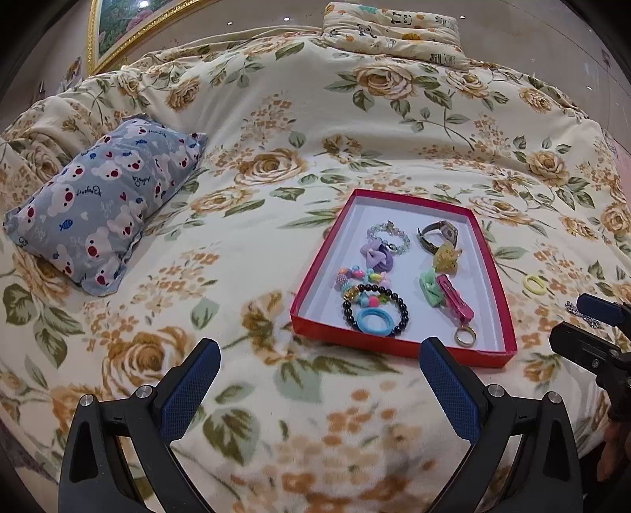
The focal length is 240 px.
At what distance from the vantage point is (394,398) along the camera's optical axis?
0.157m

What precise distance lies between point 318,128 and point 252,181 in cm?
21.8

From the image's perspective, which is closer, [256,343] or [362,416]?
[362,416]

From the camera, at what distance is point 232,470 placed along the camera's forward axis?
129 mm

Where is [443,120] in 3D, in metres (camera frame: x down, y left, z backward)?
(-0.409, -0.338, -0.511)

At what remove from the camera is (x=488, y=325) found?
20.8 centimetres

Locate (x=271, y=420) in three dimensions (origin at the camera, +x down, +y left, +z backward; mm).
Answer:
(115, 37, -158)

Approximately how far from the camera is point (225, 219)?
0.445 metres

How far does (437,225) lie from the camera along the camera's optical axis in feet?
1.102

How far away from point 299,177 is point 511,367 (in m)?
0.543

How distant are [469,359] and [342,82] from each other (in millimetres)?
654

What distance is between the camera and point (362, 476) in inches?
4.40

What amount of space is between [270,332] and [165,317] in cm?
16.1

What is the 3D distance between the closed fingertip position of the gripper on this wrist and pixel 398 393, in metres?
0.089

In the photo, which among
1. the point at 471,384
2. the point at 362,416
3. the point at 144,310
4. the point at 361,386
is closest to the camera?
the point at 471,384

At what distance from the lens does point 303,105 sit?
1.718ft

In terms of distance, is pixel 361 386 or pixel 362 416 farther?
pixel 361 386

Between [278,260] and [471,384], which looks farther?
[278,260]

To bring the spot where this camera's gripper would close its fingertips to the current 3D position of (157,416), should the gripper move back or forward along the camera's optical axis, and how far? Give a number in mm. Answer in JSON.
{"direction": "back", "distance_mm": 75}

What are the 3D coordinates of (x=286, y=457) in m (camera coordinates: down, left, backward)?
(0.128, 0.022, -0.128)

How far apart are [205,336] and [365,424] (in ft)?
0.653

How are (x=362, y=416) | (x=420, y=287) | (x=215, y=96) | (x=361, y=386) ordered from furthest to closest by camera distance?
(x=215, y=96) → (x=420, y=287) → (x=361, y=386) → (x=362, y=416)

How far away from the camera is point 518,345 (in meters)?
0.176

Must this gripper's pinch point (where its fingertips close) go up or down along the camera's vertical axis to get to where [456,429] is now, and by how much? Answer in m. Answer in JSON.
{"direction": "down", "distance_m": 0.023}

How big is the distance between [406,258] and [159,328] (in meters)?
0.337

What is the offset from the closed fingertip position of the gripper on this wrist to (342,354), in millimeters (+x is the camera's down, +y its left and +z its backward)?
(40, -20, -75)

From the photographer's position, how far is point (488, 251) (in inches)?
10.33
